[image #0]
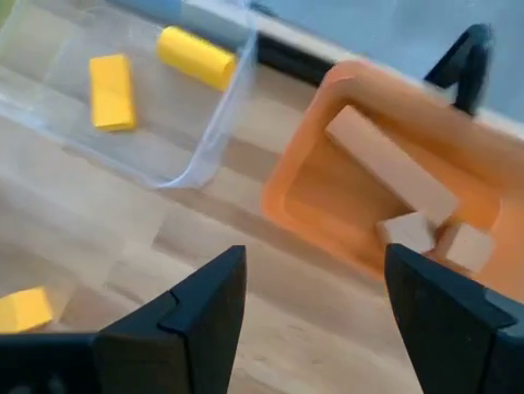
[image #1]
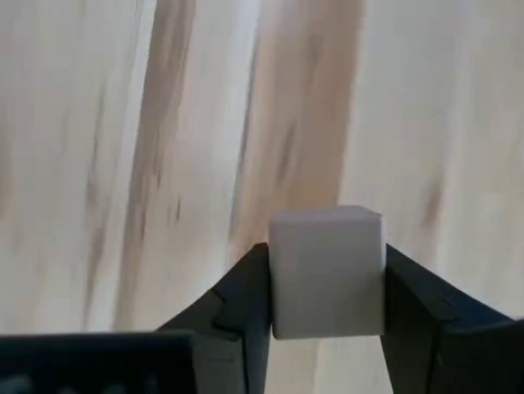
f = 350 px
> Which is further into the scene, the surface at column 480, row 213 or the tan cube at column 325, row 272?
the surface at column 480, row 213
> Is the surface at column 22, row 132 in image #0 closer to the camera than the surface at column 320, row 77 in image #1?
no
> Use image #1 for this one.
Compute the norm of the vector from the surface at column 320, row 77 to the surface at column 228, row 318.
11.4 cm
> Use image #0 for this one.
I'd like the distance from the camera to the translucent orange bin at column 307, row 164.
30.5 cm
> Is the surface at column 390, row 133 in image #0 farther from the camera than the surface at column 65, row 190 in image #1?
yes
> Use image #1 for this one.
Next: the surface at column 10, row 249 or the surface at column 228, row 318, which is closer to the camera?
the surface at column 228, row 318
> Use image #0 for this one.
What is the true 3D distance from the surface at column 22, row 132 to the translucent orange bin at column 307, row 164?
26.0 cm
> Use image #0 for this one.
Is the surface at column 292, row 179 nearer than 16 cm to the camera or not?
no
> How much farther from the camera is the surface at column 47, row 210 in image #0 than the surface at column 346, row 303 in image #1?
23.8 cm
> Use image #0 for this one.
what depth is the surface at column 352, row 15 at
122.3 cm
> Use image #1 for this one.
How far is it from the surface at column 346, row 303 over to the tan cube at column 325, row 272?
0.9 cm
